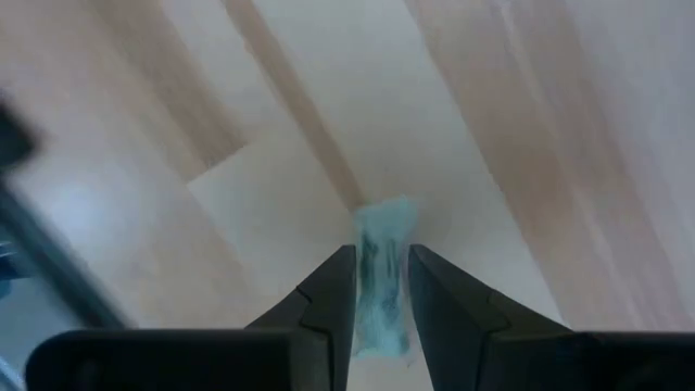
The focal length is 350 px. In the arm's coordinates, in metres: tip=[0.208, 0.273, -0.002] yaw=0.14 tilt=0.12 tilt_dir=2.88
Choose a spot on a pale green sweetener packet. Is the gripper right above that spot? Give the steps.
Pale green sweetener packet: at (381, 285)
Spot straight below the gripper: (383, 246)
Gap right in the image ≈ 0.000 m
Gap up in the image ≈ -0.014 m
Image right, in the arm's axes = (cos(yaw), sin(yaw)) = (cos(0.14), sin(0.14)) = (0.990, 0.140)
Image up, in the arm's axes = (-sin(yaw), cos(yaw)) = (-0.140, 0.990)
Move = gap right · image right + gap up · image up = 0.000 · (0.990, 0.140) + (-0.014) · (-0.140, 0.990) = (0.002, -0.014) m
Goal = tip + move = (0.208, 0.273) + (0.002, -0.014) = (0.210, 0.259) m
Distance to move = √(0.002² + (-0.014)²) = 0.014 m
Lined up (within 0.02 m)? 0.014 < 0.02, so yes
